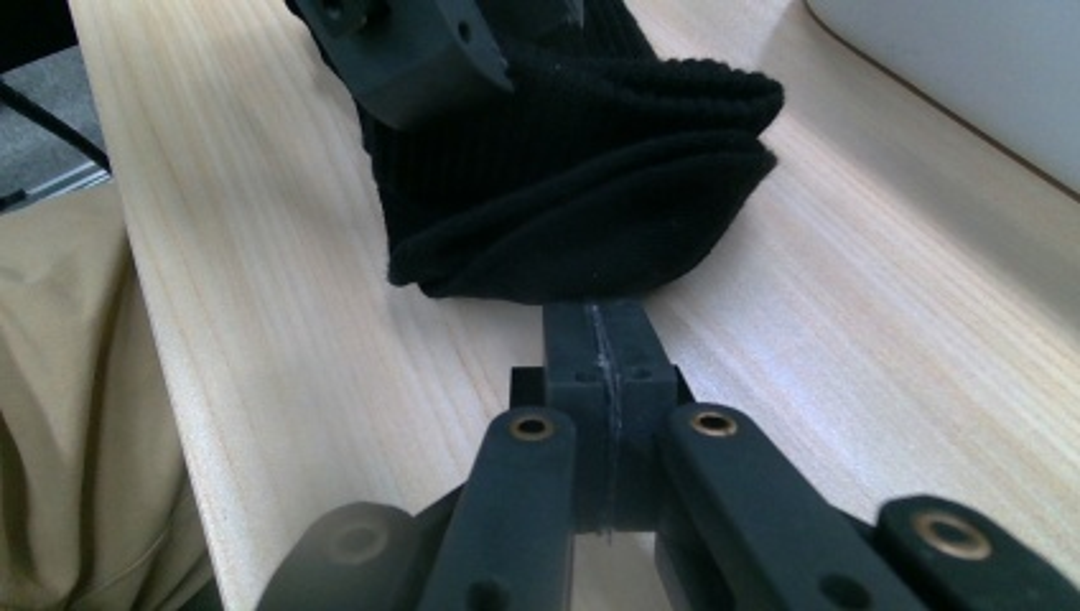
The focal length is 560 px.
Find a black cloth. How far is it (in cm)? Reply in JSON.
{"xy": [564, 197], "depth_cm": 10.1}
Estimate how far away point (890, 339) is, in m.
0.11
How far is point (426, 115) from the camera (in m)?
0.08
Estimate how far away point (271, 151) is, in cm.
15.6
